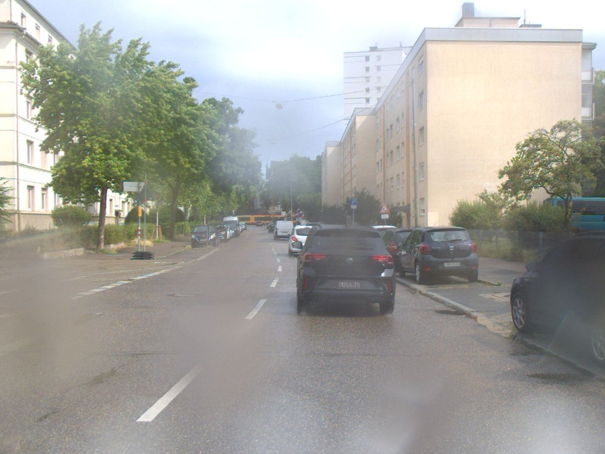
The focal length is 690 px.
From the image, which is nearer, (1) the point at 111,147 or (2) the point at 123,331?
(2) the point at 123,331

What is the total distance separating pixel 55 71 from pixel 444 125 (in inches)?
1164

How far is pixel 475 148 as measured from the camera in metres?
53.4

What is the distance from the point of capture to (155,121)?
3510cm

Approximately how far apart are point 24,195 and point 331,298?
41462 mm

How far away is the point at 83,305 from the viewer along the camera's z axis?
13.2m

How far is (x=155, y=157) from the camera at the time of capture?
1435 inches

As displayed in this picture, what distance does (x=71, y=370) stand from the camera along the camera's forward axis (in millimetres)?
7383

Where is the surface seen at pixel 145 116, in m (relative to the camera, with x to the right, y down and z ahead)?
(-7.76, -5.24, 34.66)

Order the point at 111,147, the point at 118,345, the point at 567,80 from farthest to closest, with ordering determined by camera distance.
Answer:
the point at 567,80
the point at 111,147
the point at 118,345

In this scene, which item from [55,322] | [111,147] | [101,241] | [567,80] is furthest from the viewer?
[567,80]

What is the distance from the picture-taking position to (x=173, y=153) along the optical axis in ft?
116

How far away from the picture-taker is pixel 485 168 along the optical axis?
53.4 m

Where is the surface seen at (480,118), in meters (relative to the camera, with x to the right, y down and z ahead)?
(13.98, -8.15, 53.38)

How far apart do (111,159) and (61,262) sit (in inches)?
280

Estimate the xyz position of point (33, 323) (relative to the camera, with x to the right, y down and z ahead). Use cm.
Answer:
(-414, 142, 1090)

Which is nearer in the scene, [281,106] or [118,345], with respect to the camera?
[118,345]

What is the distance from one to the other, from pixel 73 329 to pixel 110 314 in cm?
165

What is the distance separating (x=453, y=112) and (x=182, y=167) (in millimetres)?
25090

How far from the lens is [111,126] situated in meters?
35.4

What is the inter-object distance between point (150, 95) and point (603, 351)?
29495 mm

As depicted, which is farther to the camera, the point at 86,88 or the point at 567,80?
the point at 567,80

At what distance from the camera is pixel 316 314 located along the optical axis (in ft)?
38.0
